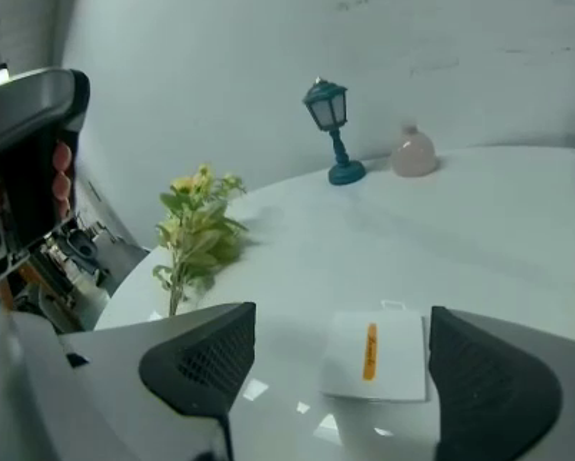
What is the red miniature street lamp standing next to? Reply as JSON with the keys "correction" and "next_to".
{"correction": "The miniature street lamp is teal, not red.", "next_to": "a small pink vase"}
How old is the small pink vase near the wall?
The photo can't show how old the pink vase is.
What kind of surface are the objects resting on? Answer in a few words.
A shiny white tabletop
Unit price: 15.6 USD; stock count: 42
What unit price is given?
The unit price given is 15.6 USD.
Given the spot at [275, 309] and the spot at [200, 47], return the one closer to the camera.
the spot at [275, 309]
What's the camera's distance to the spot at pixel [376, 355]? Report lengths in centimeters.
around 14.2 centimeters
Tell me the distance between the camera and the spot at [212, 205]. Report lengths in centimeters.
around 31.8 centimeters
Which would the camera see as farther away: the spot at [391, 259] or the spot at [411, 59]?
the spot at [411, 59]
